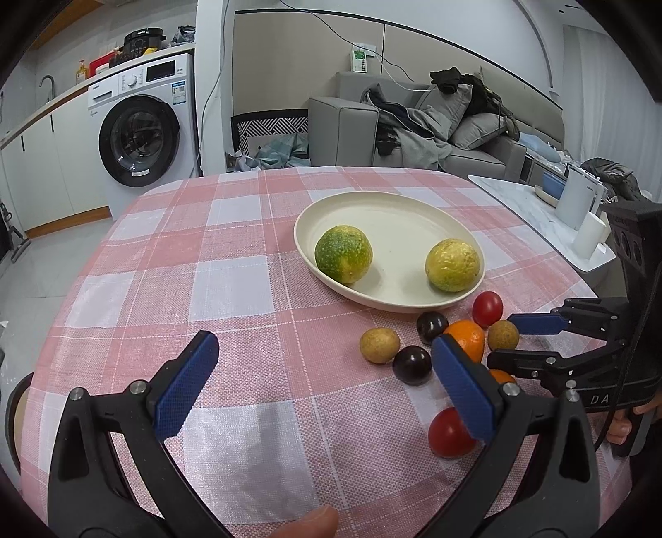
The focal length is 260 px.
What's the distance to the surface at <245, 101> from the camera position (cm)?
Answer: About 140.3 centimeters.
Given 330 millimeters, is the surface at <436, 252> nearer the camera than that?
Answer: Yes
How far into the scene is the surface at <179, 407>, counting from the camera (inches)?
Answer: About 2.6 inches.
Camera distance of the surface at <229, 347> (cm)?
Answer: 16.5 centimeters.
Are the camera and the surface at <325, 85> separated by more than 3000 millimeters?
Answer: No
